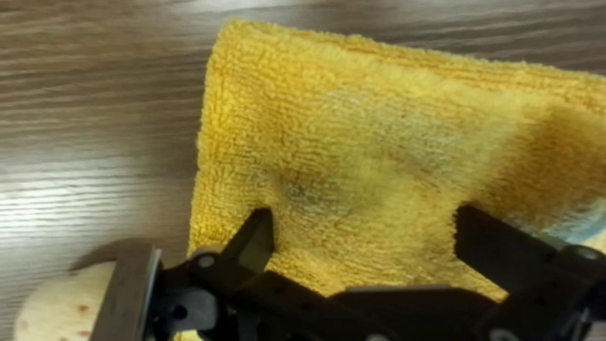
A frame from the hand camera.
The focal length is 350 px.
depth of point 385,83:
12.3 centimeters.
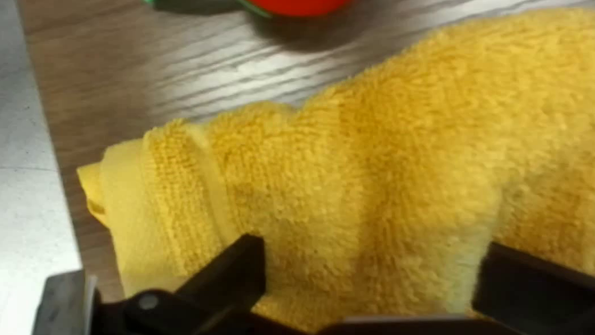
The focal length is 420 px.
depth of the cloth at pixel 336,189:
12.0 centimeters.
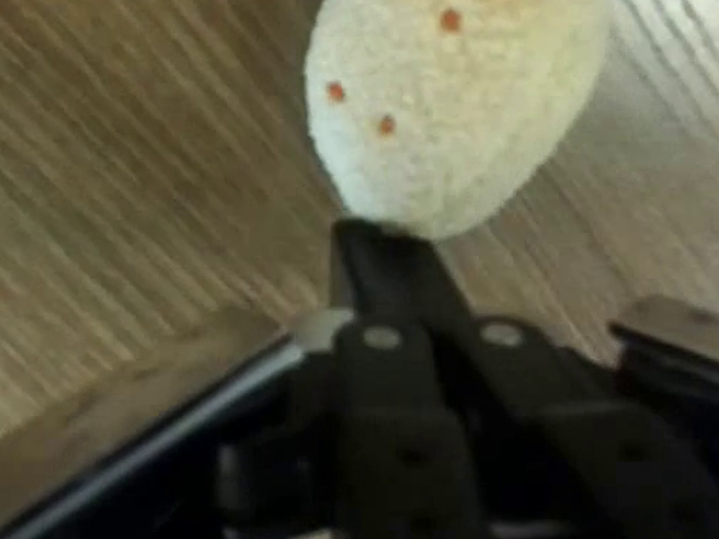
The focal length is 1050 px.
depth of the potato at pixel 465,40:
14.1 centimeters.
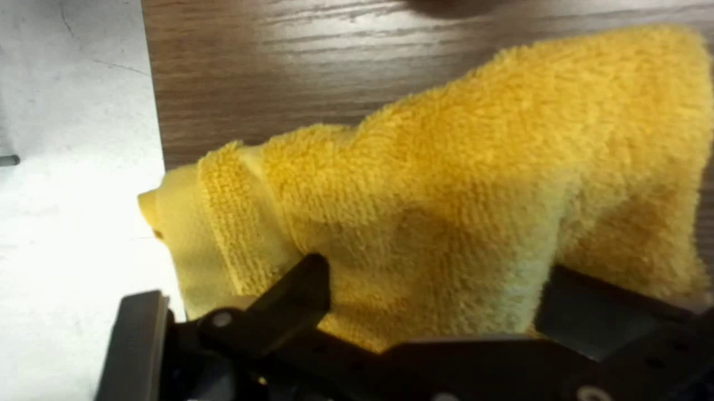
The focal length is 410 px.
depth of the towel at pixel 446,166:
11.2 centimeters.
